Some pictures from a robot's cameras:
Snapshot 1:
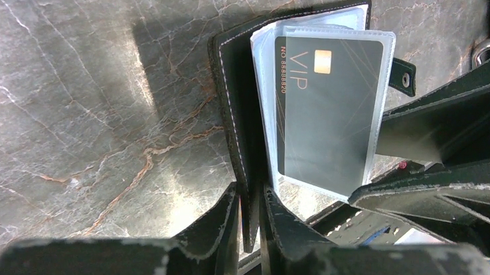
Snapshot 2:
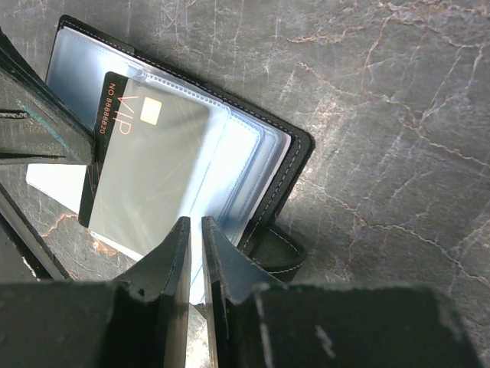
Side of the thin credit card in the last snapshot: left.
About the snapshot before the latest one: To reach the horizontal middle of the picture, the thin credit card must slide left.
